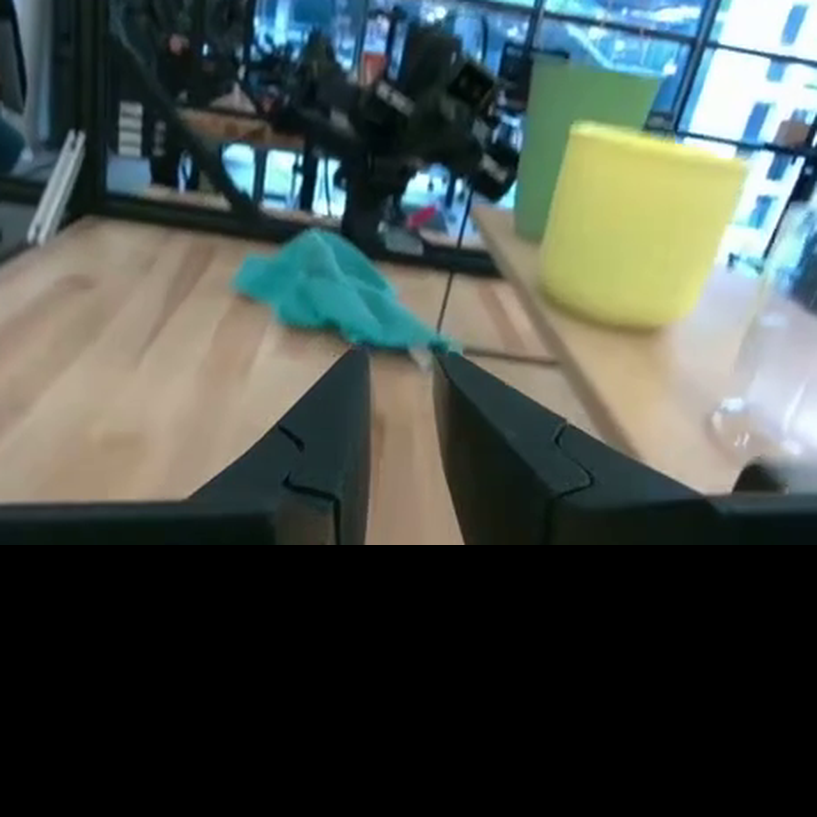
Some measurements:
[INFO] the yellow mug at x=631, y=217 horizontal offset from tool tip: right: 0.116 metres
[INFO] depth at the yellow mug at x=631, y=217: 0.270 metres
